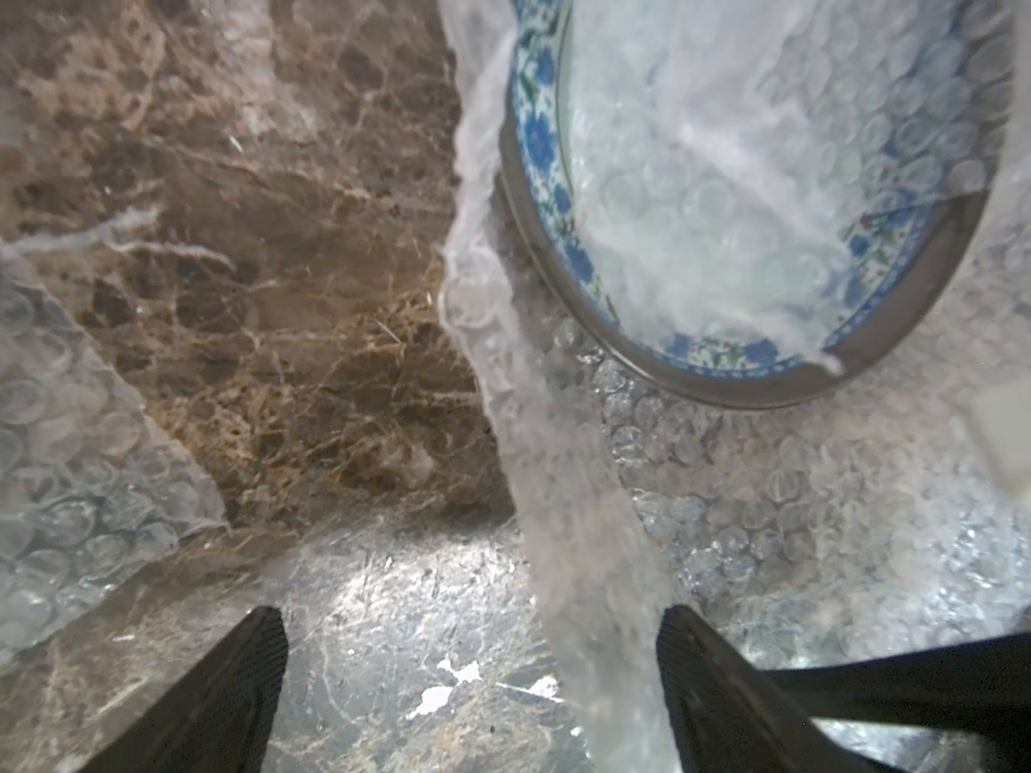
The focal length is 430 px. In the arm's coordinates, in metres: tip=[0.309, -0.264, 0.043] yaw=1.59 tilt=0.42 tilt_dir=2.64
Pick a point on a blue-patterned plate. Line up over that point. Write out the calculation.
Blue-patterned plate: pixel (546, 133)
Going straight down, the gripper lands at: (446, 561)
Gap right in the picture ≈ 0.025 m
Gap up in the picture ≈ 0.108 m
Picture right, in the arm's axes = (cos(yaw), sin(yaw)) = (cos(1.59), sin(1.59)) = (-0.019, 1.000)
Picture up, in the arm's axes = (-sin(yaw), cos(yaw)) = (-1.000, -0.019)
Move = gap right * picture right + gap up * picture up = 0.025 * (-0.019, 1.000) + 0.108 * (-1.000, -0.019) = (-0.108, 0.023) m
Target = tip + move = (0.309, -0.264) + (-0.108, 0.023) = (0.201, -0.241) m
Length of the move = sqrt((-0.108)^2 + 0.023^2) = 0.110 m
Lined up already (within 0.02 m)? 0.110 >= 0.02, so no
